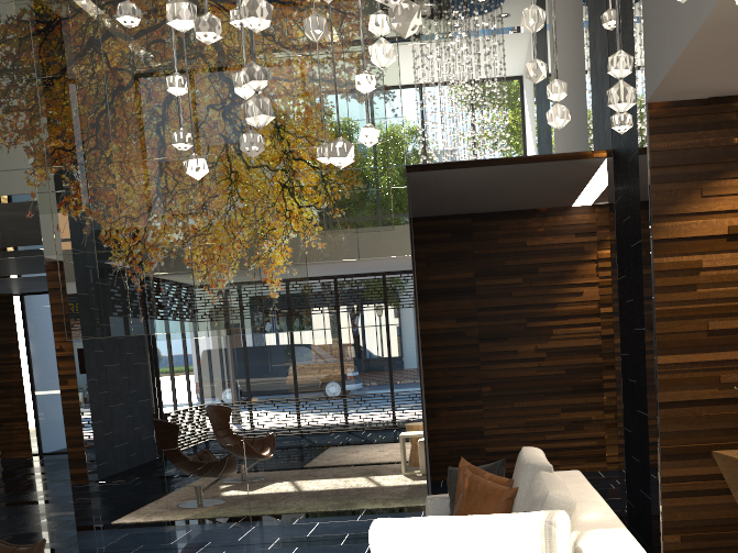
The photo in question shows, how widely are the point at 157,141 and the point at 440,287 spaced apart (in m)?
4.28

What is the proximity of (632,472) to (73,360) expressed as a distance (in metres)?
4.36

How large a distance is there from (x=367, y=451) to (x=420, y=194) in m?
2.58

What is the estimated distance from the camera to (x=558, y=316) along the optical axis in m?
10.0

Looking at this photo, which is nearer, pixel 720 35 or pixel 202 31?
pixel 202 31

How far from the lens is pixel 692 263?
571 centimetres

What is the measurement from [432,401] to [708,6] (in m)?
6.36

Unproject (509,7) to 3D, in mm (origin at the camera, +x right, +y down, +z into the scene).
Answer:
(1034, -1908, 7350)

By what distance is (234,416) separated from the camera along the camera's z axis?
7.38 meters

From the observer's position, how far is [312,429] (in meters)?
7.30

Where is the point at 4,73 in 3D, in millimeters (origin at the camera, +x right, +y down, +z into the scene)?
(-2355, -1273, 6755)

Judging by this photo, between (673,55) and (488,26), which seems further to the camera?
(488,26)

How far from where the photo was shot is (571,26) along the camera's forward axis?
23.9 feet

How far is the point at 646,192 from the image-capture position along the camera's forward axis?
5894 mm

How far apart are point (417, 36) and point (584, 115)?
1.35 meters

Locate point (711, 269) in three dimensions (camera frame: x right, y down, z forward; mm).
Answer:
(2063, -45, 5725)

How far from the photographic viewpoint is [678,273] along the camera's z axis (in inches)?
226

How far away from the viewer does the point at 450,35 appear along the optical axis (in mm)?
7385

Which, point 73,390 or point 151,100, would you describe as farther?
point 73,390

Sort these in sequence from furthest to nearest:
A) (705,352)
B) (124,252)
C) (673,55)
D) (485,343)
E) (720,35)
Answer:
(485,343) → (124,252) → (705,352) → (673,55) → (720,35)

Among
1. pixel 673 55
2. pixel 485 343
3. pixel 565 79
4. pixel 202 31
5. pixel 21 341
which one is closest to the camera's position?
pixel 202 31

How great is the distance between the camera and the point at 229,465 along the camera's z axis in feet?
24.1

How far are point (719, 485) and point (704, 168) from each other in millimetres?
1911
